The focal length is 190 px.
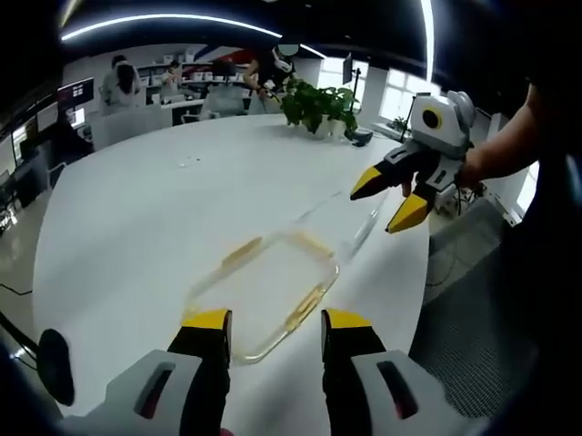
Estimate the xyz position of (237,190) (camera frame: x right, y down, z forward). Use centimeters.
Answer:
(-9.3, -5.9, 37.3)

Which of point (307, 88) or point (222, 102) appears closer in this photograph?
point (307, 88)

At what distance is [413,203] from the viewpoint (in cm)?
15.4

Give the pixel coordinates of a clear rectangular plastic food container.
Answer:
(273, 295)

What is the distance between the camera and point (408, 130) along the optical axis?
2688 millimetres

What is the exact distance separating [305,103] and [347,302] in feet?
2.50

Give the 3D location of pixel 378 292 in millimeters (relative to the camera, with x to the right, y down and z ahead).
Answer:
(126, 98, 223)

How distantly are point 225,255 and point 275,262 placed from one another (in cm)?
6.5

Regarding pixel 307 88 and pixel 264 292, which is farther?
pixel 307 88

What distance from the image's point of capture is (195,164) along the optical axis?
45.0 cm

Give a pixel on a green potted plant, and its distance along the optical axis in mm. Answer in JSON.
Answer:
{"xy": [318, 107], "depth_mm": 694}

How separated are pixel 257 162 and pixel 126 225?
0.36 meters

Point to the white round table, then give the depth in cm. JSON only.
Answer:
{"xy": [145, 227], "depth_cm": 25.3}

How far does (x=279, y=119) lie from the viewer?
115.1 centimetres

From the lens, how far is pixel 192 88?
3.68 metres

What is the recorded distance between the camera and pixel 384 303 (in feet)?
0.68

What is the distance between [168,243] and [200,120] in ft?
8.40

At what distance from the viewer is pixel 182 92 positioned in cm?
326.3

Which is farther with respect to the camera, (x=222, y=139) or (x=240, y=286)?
(x=222, y=139)

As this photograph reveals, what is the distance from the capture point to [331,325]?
84 mm
